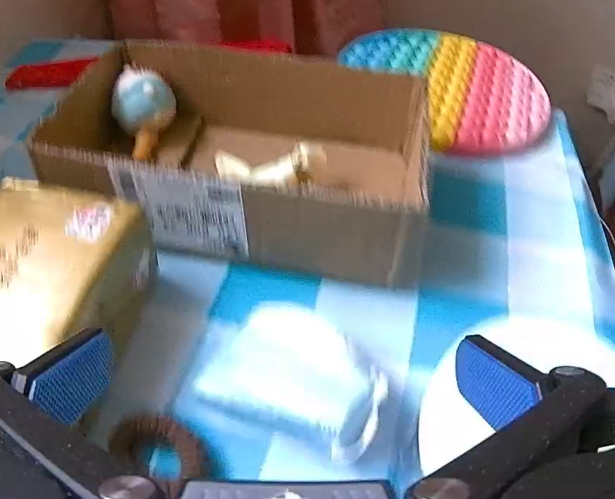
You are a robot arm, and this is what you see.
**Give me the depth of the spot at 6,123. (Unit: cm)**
41

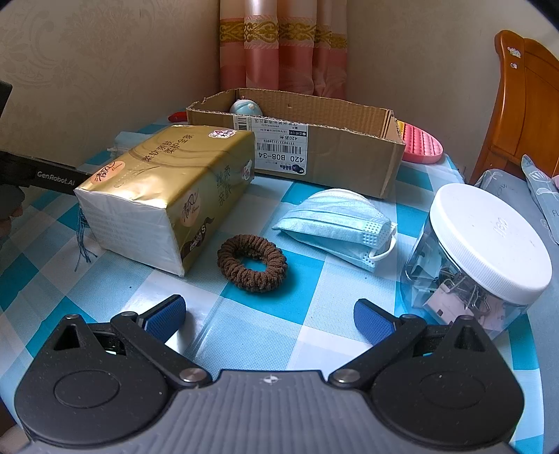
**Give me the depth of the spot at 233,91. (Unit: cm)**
33

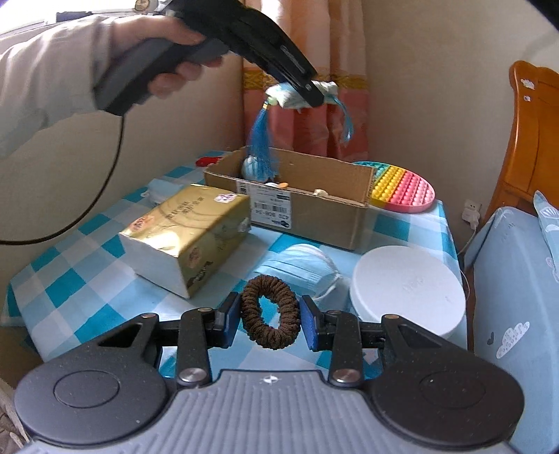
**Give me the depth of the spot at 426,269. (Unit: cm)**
19

